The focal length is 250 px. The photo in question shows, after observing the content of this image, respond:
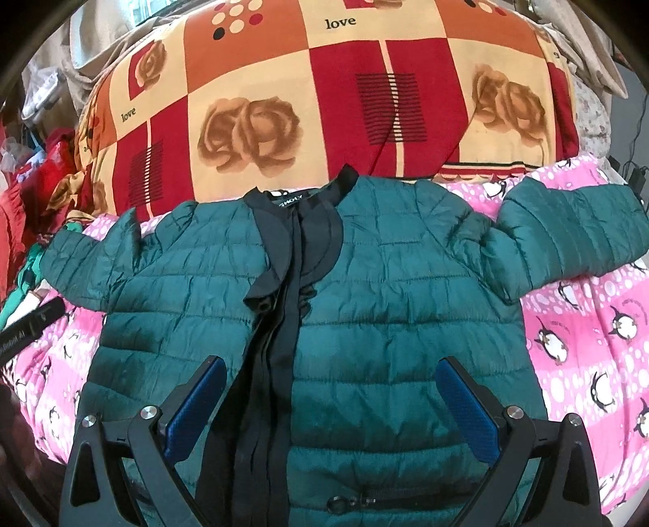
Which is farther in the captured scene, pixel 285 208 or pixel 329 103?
pixel 329 103

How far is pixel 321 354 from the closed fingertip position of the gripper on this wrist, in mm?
51

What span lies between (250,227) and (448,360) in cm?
26.8

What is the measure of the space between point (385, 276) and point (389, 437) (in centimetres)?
14.3

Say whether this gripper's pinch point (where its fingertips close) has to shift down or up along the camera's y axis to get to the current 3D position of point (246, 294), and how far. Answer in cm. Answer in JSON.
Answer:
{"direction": "up", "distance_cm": 3.0}

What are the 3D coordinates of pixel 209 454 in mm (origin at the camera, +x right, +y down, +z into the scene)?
(-76, 108, 122)

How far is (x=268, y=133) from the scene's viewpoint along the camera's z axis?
36.1cm

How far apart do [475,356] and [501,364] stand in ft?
0.08

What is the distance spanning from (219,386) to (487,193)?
436mm

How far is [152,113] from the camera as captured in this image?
1.165ft

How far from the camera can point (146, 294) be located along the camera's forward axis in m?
0.23

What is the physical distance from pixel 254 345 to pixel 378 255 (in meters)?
0.15

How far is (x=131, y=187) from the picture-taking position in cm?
41.5

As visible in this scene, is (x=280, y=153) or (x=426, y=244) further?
(x=280, y=153)

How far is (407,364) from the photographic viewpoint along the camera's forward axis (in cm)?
16.7

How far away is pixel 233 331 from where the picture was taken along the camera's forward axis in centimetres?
20.1

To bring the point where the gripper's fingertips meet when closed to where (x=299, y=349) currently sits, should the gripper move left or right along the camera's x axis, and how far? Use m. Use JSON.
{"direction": "left", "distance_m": 0.022}

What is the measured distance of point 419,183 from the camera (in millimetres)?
306

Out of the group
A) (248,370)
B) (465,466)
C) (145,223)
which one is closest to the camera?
(465,466)

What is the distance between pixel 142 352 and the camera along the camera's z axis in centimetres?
18.8

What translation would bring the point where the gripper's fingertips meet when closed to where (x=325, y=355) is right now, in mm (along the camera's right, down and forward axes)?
(-3, 13, 49)

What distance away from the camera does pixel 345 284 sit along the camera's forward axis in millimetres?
226

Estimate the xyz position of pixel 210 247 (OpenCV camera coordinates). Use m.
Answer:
(-0.139, -0.048, 0.274)

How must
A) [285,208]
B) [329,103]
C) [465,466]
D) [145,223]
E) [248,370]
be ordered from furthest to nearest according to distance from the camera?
1. [145,223]
2. [329,103]
3. [285,208]
4. [248,370]
5. [465,466]

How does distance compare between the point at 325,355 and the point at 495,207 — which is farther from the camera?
the point at 495,207

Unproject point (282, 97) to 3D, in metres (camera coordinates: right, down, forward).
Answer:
(-0.076, -0.325, 0.333)

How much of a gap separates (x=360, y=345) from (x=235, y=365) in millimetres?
98
